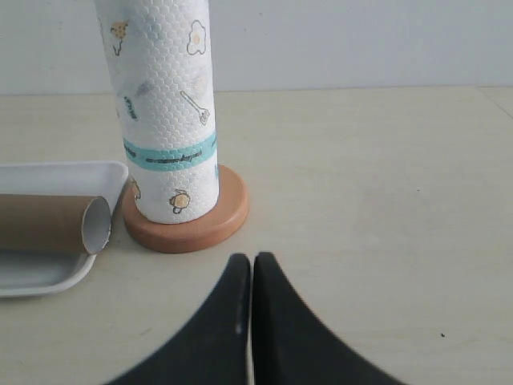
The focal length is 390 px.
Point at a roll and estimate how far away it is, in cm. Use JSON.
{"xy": [155, 39], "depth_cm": 26.2}
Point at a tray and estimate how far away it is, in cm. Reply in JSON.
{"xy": [27, 273], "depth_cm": 34.8}
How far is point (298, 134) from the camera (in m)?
0.546
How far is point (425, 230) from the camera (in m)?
0.383
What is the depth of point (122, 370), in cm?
27.6
